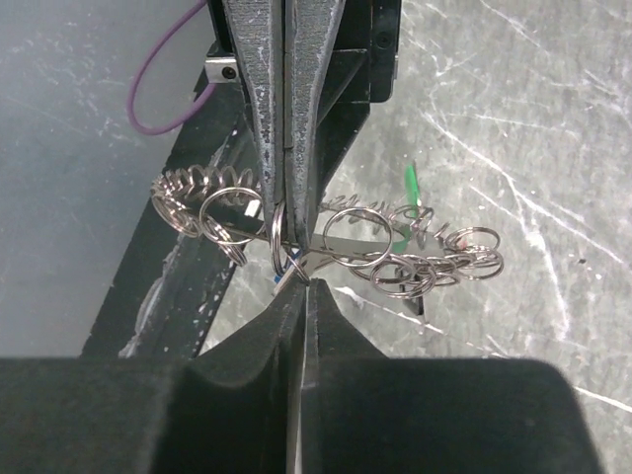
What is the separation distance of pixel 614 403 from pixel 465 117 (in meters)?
0.293

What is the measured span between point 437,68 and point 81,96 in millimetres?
408

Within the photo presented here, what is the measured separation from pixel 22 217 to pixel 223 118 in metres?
0.260

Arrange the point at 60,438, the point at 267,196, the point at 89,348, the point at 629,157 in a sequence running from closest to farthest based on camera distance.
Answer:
the point at 60,438, the point at 267,196, the point at 629,157, the point at 89,348

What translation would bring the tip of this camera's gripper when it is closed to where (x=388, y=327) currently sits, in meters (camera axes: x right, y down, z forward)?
(0.073, 0.068, 0.258)

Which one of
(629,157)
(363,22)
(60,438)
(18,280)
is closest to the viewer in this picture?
(60,438)

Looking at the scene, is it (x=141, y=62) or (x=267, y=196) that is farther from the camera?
(x=141, y=62)

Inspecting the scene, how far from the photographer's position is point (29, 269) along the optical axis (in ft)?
1.572

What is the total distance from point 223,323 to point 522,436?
0.426 metres

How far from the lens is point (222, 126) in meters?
0.464

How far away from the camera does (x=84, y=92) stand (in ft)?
1.655

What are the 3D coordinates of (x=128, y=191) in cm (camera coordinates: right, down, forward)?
(-20.5, -5.1, 47.2)

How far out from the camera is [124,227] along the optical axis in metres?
0.466

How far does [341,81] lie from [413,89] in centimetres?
32.6

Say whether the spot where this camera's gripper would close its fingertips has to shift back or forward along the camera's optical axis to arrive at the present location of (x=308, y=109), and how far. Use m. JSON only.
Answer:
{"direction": "back", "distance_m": 0.030}

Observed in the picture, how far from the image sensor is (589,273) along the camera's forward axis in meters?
0.385

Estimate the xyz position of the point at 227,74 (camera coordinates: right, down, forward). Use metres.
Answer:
(-0.037, -0.068, 0.180)

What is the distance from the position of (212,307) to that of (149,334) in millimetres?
72

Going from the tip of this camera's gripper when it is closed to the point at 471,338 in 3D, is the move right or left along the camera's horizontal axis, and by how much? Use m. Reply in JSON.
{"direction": "right", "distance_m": 0.147}

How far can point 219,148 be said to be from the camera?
1.511ft

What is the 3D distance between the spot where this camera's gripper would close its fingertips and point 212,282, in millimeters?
312

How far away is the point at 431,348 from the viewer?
39.8 centimetres

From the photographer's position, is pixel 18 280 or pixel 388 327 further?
pixel 18 280

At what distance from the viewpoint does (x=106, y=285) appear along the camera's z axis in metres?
0.459

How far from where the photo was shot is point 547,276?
39.0cm

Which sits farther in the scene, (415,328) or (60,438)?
(415,328)

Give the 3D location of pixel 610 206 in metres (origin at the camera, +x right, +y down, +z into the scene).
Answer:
(0.274, -0.028, 0.390)
